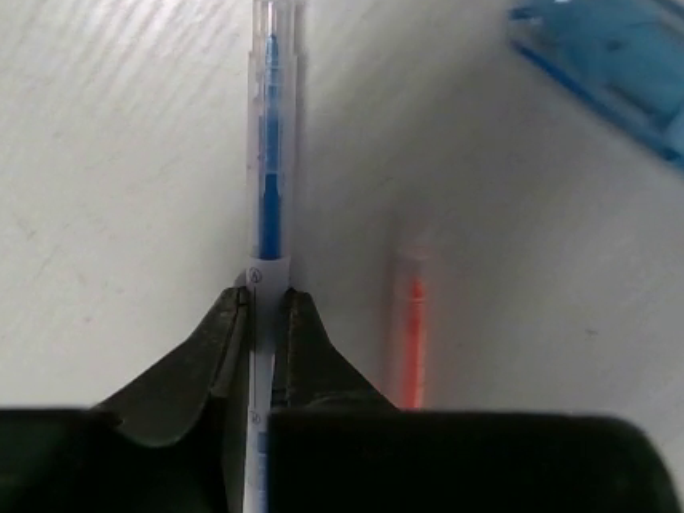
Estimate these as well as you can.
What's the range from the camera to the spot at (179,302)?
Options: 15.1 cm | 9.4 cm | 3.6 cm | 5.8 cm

15.1 cm

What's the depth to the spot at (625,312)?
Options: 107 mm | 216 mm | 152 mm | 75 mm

152 mm

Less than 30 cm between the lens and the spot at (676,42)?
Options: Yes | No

Yes

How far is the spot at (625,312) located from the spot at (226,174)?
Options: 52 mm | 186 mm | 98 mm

98 mm

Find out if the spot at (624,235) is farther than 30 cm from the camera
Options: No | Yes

No

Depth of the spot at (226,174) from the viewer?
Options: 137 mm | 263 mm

137 mm

